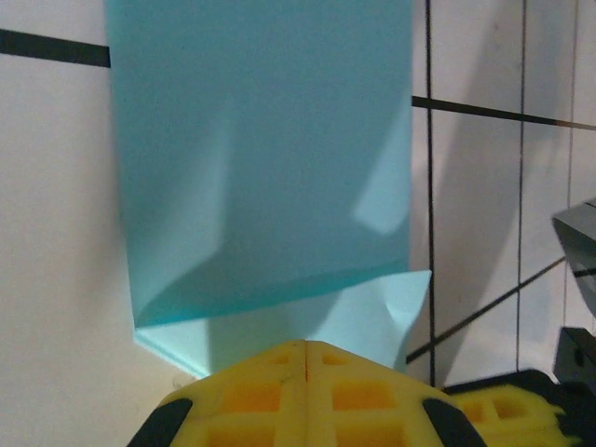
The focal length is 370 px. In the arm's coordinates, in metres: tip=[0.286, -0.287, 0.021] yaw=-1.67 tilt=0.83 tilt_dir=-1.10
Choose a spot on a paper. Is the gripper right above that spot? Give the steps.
Paper: at (262, 112)
Where the gripper would land: (274, 347)
Gap right in the image ≈ -0.005 m
Gap up in the image ≈ 0.063 m
Image right, in the arm's axes = (cos(yaw), sin(yaw)) = (cos(-1.67), sin(-1.67)) = (-0.099, -0.995)
Image up, in the arm's axes = (-sin(yaw), cos(yaw)) = (0.995, -0.099)
Move = gap right × image right + gap up × image up = -0.005 × (-0.099, -0.995) + 0.063 × (0.995, -0.099) = (0.063, -0.001) m
Target = tip + move = (0.286, -0.287) + (0.063, -0.001) = (0.349, -0.288) m
Length of the move = √(0.063² + (-0.001)²) = 0.063 m
Lined up (within 0.02 m)? 0.063 ≥ 0.02, so no
